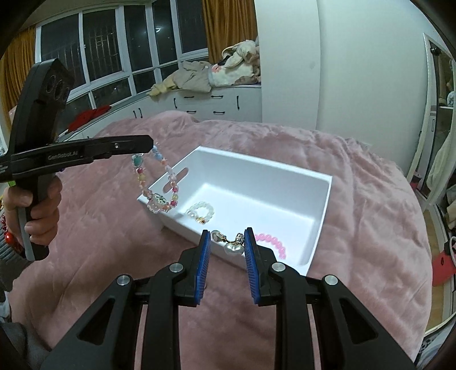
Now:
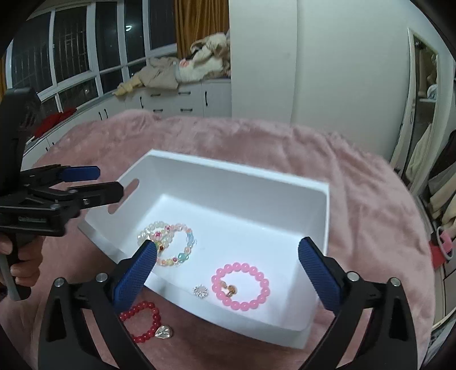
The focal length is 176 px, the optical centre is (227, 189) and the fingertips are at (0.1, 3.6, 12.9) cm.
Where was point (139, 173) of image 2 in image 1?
[189, 163]
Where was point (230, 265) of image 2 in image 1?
[257, 235]
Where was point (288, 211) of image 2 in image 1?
[301, 196]
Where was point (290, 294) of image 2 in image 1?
[302, 258]
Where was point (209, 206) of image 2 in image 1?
[242, 192]
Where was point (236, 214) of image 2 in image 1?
[263, 198]
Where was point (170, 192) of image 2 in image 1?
[211, 181]
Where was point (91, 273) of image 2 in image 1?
[139, 240]
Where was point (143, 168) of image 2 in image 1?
[192, 160]
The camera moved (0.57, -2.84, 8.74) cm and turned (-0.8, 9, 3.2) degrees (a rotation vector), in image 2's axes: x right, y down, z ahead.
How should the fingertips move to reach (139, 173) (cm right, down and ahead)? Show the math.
Match in image 1: (189, 163)
Lens distortion: too large to triangulate
Depth by eye: about 27.3 cm
Right of the camera: about -15.0 cm
Down from the camera: about -2.8 cm
From the fingertips = (right, down, depth) - fingertips = (-15.0, -2.8, 27.3) - (0.1, 3.6, 12.9) = (-15.1, -6.4, 14.4) cm
Between the fingers? no
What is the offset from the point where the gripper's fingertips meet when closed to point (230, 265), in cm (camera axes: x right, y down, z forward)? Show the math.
Match in image 1: (257, 235)
Lens distortion: too large to triangulate
Depth by eye: about 23.1 cm
Right of the camera: about 0.4 cm
Down from the camera: about 10.8 cm
From the fingertips = (right, down, depth) - fingertips = (0.4, 10.8, 23.1) - (0.1, 3.6, 12.9) = (0.3, 7.2, 10.2) cm
Between the fingers? no
